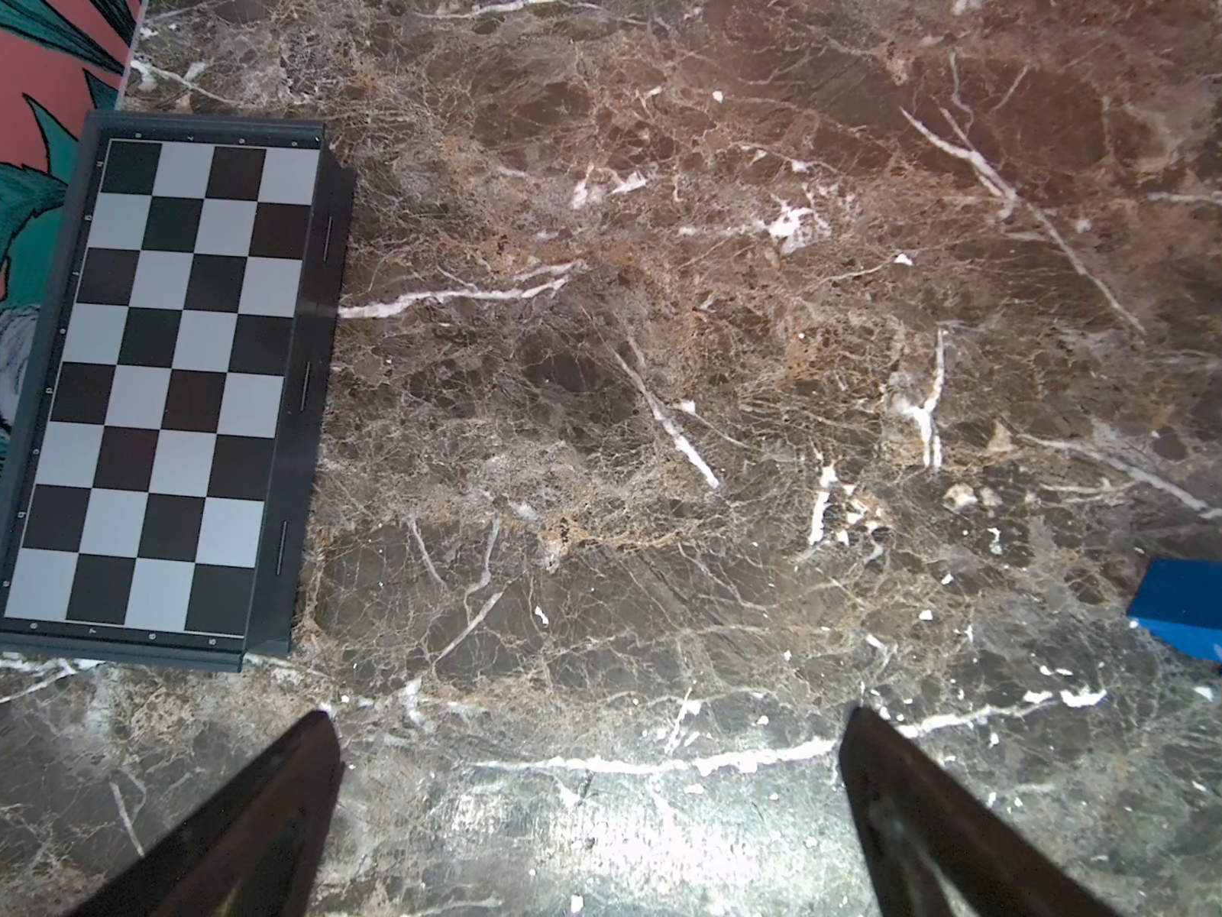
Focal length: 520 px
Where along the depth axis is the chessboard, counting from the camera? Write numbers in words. twenty-four centimetres
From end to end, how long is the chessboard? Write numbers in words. twenty-five centimetres
